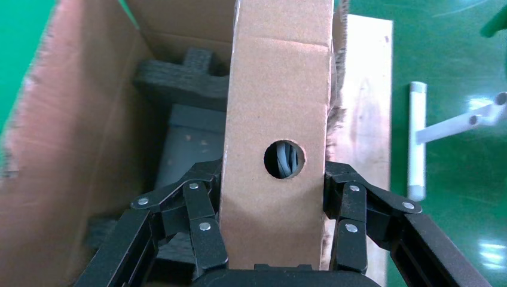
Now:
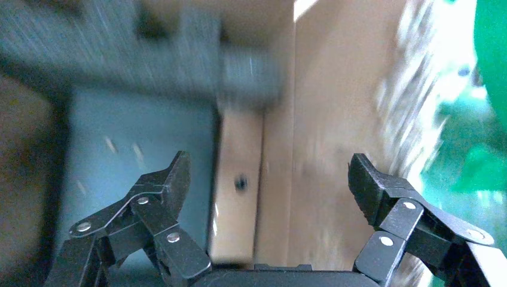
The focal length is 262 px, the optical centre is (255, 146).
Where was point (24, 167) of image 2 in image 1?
[136, 134]
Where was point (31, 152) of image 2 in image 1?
[140, 126]
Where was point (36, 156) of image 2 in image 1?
[142, 130]
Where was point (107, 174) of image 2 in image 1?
[179, 146]
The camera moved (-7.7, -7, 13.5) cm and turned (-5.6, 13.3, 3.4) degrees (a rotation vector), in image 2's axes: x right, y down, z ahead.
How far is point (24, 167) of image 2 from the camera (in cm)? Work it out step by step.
Same point in image 1: (136, 134)
Lens distortion: small
With the camera's turn undone = (136, 134) rotated by (5.6, -13.3, -3.4) degrees = (49, 114)
Shift in y = 114 - 167 = -53 px
Pixels from centre = 114 - 146 = -32 px
Depth = (focal length * move down - pixels from centre * move ahead) / shift = (262 * (-7) - (-32) * 13.5) / (-53) = (-1834 - (-432)) / (-53) = -1402 / (-53) = 26.5 cm
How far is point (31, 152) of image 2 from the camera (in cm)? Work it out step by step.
Same point in image 1: (140, 126)
Lens distortion: small
With the camera's turn undone = (140, 126) rotated by (5.6, -13.3, -3.4) degrees = (53, 105)
Shift in y = 105 - 152 = -47 px
Pixels from centre = 105 - 146 = -41 px
Depth = (focal length * move down - pixels from centre * move ahead) / shift = (262 * (-7) - (-41) * 13.5) / (-47) = (-1834 - (-553.5)) / (-47) = -1280.5 / (-47) = 27.2 cm
